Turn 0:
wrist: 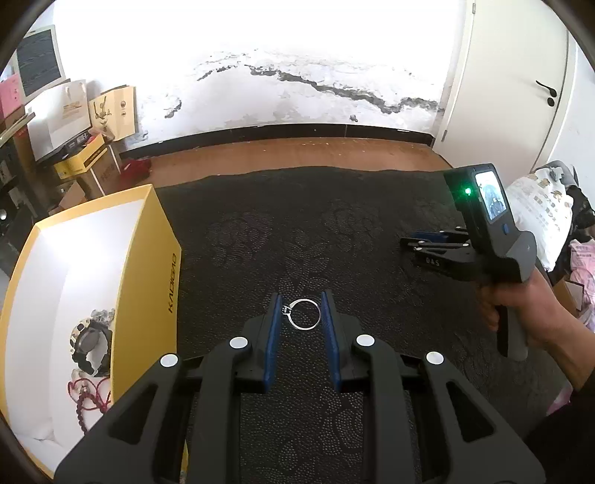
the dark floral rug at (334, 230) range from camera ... 31.3 cm
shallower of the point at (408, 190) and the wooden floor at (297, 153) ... the point at (408, 190)
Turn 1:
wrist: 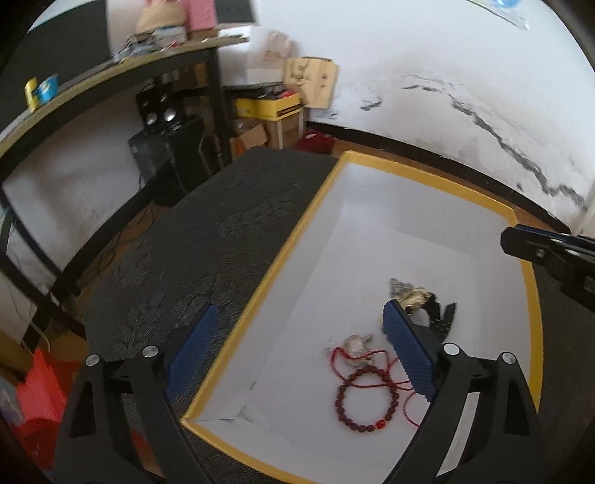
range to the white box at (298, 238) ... 18.0 cm
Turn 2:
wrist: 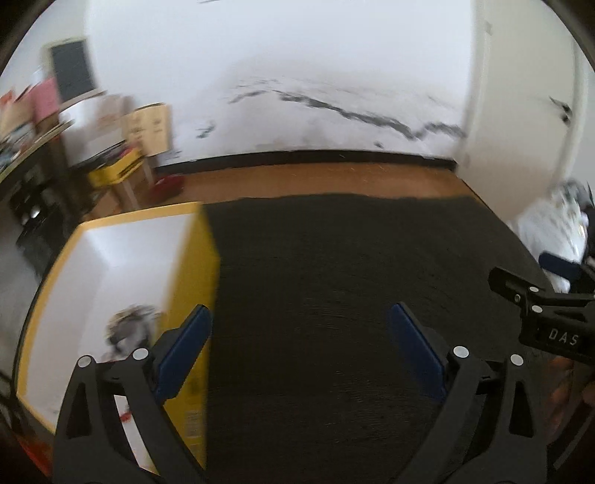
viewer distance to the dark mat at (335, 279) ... 31.2 cm
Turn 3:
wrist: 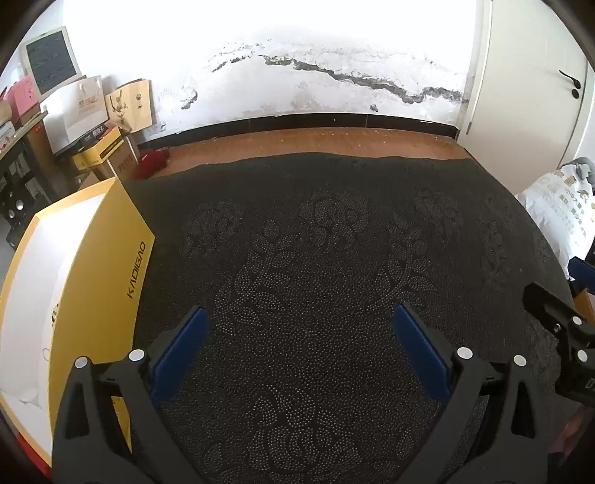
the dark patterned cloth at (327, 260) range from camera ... 24.4 cm
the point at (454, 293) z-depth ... 20.9 cm
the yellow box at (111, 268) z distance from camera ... 16.8 cm
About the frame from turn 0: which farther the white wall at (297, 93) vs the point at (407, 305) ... the white wall at (297, 93)
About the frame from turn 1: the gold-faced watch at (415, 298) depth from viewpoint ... 19.4 cm
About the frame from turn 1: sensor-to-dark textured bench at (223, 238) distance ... 31.1 cm
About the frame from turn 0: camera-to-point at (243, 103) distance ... 121.3 cm
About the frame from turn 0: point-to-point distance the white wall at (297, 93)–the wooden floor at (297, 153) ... 40.8 cm
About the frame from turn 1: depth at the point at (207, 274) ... 27.3 cm
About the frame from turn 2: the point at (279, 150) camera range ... 148.4 cm
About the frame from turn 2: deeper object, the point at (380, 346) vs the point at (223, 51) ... the point at (223, 51)
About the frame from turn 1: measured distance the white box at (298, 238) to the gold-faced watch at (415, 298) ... 12.6 cm
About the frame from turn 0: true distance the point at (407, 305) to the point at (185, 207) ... 34.8 cm
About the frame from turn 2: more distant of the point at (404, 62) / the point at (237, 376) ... the point at (404, 62)
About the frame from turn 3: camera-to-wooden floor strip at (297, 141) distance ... 128.2 cm
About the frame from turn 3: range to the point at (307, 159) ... 36.5 cm
